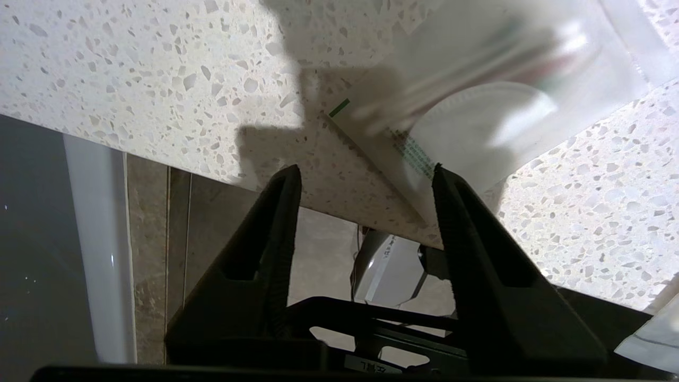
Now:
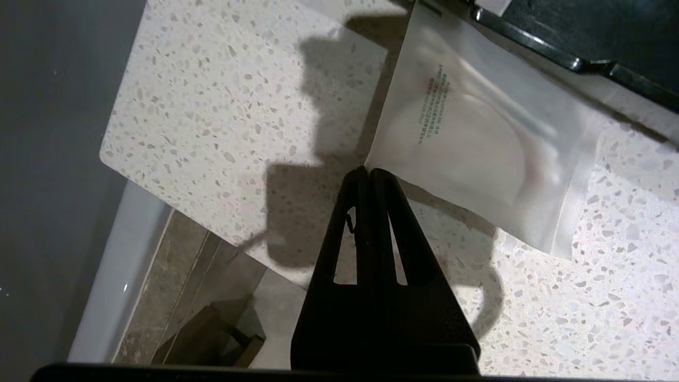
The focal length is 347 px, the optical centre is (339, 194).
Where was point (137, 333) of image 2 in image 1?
[143, 283]
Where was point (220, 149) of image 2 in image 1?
[23, 24]
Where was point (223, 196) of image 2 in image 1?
[60, 88]
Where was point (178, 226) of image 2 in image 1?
[137, 171]
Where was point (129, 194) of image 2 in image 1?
[71, 151]
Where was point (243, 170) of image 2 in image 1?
[63, 45]
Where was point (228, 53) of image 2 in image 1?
out of view
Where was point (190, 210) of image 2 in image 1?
[37, 118]
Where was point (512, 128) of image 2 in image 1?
out of view
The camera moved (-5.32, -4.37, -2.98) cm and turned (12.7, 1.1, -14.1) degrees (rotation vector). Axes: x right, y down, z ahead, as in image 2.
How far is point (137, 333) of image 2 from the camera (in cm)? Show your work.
Match in image 1: (143, 283)
Lens distortion: small
With the camera's turn undone = (143, 283) rotated by (-12.7, -1.1, 14.1) degrees = (93, 314)
Shift in x = 93 - 137 = -44 px
Pixels from centre = 93 - 339 = -246 px
Depth = (focal length · move right - pixels from centre · move ahead) / shift = (347 · (-5.32) - (-246) · (-2.98)) / (-44) = (-1846.04 - 733.08) / (-44) = -2579.12 / (-44) = 58.6 cm
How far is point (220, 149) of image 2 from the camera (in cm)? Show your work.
Match in image 1: (23, 24)
Lens distortion: small
With the camera's turn undone = (23, 24) rotated by (-12.7, -1.1, 14.1) degrees = (81, 44)
Shift in x = 81 - 220 = -139 px
Pixels from centre = 81 - 339 = -258 px
Depth = (focal length · move right - pixels from centre · move ahead) / shift = (347 · (-5.32) - (-258) · (-2.98)) / (-139) = (-1846.04 - 768.84) / (-139) = -2614.88 / (-139) = 18.8 cm
